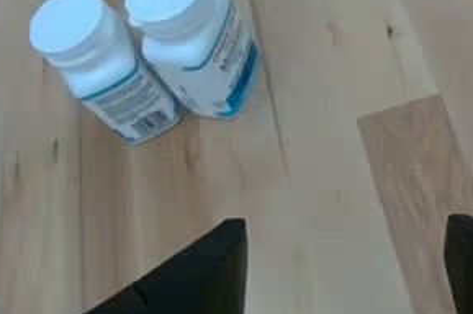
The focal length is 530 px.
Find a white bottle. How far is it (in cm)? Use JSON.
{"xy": [79, 31], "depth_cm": 24.5}
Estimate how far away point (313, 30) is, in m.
0.318
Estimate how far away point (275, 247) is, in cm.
26.4
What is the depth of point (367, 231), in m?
0.258
